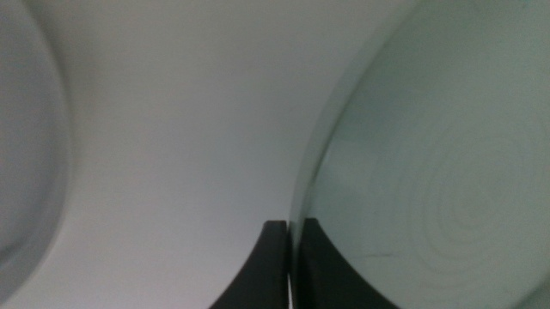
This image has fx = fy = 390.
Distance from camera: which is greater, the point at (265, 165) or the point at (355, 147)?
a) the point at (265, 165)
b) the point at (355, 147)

a) the point at (265, 165)

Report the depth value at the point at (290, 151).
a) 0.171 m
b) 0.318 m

a) 0.171 m

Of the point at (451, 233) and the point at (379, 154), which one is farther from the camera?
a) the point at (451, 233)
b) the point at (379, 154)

a) the point at (451, 233)

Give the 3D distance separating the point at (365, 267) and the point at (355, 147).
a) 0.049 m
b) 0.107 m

a) 0.049 m

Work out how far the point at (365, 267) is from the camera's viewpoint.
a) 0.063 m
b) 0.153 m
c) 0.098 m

b) 0.153 m

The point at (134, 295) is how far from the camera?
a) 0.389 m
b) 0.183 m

b) 0.183 m

